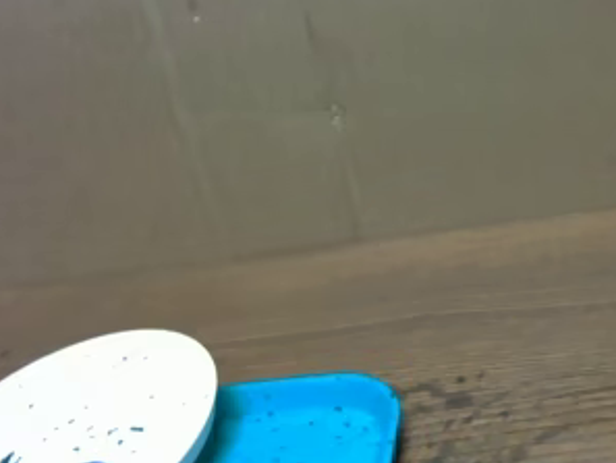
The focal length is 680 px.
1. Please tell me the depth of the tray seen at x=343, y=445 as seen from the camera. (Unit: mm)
382
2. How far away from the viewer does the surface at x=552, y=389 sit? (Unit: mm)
377
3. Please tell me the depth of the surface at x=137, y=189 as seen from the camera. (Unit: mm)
704
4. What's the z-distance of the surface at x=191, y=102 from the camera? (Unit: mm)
650
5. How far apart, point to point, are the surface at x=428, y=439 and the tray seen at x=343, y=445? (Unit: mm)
49
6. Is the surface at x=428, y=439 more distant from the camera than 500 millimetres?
No.
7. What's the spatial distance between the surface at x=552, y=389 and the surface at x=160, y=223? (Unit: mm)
451
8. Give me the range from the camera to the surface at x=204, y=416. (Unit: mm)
395
